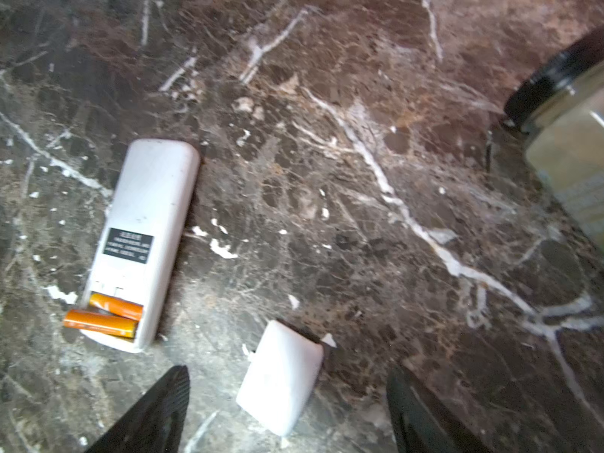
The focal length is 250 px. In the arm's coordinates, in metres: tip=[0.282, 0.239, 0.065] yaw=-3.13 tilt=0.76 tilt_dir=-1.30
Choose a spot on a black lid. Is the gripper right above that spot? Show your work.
Black lid: pixel (559, 74)
Spot straight below the gripper: (304, 356)
Offset right in the picture ≈ 0.118 m
Offset up in the picture ≈ 0.114 m
Picture right, in the arm's axes = (cos(yaw), sin(yaw)) = (cos(-3.13), sin(-3.13)) = (-1.000, -0.012)
Picture up, in the arm's axes = (-sin(yaw), cos(yaw)) = (0.012, -1.000)
Move = offset right · picture right + offset up · picture up = 0.118 · (-1.000, -0.012) + 0.114 · (0.012, -1.000) = (-0.117, -0.115) m
New position = tip + move = (0.282, 0.239) + (-0.117, -0.115) = (0.165, 0.124) m
Length of the move = √((-0.117)² + (-0.115)²) = 0.164 m
Lined up (within 0.02 m)? 0.164 ≥ 0.02, so no
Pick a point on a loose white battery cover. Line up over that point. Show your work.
Loose white battery cover: pixel (279, 392)
Spot straight below the gripper: (304, 356)
Offset right in the picture ≈ -0.014 m
Offset up in the picture ≈ -0.018 m
Picture right, in the arm's axes = (cos(yaw), sin(yaw)) = (cos(-3.13), sin(-3.13)) = (-1.000, -0.012)
Picture up, in the arm's axes = (-sin(yaw), cos(yaw)) = (0.012, -1.000)
Move = offset right · picture right + offset up · picture up = -0.014 · (-1.000, -0.012) + (-0.018) · (0.012, -1.000) = (0.014, 0.018) m
New position = tip + move = (0.282, 0.239) + (0.014, 0.018) = (0.296, 0.257) m
Length of the move = √(0.014² + 0.018²) = 0.023 m
Lined up already (within 0.02 m)? 0.023 ≥ 0.02, so no
